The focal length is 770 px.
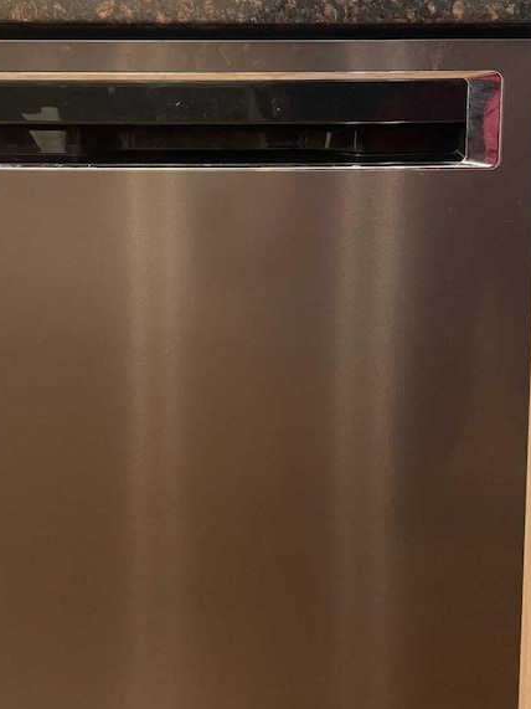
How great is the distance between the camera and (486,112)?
73 cm

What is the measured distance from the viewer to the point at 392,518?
78 centimetres

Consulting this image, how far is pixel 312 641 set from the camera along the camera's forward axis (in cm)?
80

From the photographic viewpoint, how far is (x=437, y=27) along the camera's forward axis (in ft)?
2.37

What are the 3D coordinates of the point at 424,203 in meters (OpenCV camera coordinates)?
(0.15, -0.14, 0.73)

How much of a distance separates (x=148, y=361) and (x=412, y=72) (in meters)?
0.37

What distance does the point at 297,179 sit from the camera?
72 centimetres

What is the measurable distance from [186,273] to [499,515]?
0.39m

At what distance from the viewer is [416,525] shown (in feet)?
2.58

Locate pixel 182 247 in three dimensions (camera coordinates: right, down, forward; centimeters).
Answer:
(-8, -10, 72)

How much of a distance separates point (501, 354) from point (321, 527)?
0.80 feet

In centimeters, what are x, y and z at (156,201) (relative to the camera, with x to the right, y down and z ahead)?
(-10, -14, 71)

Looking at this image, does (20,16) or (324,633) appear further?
(324,633)

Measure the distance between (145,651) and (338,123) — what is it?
0.55 meters

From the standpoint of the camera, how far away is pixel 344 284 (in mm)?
741

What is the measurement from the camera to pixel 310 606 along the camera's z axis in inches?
31.2

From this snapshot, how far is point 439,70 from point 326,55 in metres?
0.11

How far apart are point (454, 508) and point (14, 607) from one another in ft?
1.47

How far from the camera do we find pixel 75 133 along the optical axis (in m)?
0.71
